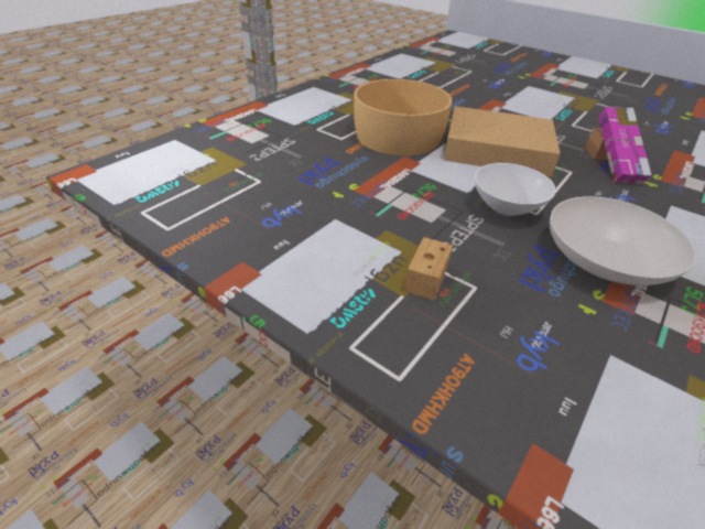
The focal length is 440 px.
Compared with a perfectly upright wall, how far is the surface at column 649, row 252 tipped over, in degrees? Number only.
58
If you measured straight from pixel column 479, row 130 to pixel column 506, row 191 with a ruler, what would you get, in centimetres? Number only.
15.4
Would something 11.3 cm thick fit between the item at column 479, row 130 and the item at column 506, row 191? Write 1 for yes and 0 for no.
0
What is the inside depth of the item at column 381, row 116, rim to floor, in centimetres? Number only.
7.2
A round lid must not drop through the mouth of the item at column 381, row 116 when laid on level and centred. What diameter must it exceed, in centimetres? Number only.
17.1
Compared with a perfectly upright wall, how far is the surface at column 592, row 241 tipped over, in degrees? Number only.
89
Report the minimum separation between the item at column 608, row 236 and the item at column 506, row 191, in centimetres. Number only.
1.4
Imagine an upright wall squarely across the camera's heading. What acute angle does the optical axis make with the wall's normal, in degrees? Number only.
41
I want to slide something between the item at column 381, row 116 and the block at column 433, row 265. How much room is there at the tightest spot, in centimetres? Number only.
28.3
